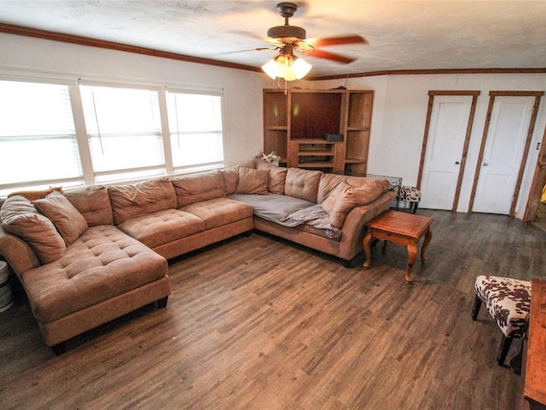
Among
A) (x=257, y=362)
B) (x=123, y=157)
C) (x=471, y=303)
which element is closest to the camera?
(x=257, y=362)

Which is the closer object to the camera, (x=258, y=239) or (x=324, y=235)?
(x=324, y=235)

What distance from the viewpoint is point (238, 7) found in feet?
7.09

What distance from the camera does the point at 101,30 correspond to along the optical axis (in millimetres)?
2889

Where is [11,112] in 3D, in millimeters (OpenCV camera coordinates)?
(-2637, -933, 3005)

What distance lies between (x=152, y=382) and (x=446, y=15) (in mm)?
3379

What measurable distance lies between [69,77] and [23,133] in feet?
2.52

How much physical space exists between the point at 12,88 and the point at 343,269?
12.7 ft

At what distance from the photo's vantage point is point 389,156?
5.38m

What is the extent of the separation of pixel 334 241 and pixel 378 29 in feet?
7.00

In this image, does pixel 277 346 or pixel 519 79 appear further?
pixel 519 79

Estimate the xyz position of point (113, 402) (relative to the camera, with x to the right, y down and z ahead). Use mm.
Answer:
(-937, 1167, 1728)

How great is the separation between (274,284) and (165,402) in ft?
4.59

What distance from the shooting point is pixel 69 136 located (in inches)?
133

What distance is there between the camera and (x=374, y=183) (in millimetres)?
3408

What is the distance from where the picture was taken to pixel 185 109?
4.38 meters

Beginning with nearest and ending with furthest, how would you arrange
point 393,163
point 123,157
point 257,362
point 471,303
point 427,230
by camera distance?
point 257,362
point 471,303
point 427,230
point 123,157
point 393,163

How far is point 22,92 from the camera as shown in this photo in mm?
3025

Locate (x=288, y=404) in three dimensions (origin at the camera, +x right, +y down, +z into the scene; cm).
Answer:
(9, 118, 169)

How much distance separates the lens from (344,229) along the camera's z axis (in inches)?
122

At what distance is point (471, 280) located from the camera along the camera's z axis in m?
2.95

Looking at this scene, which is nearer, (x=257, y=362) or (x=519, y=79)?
(x=257, y=362)

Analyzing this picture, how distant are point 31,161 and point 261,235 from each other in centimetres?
277
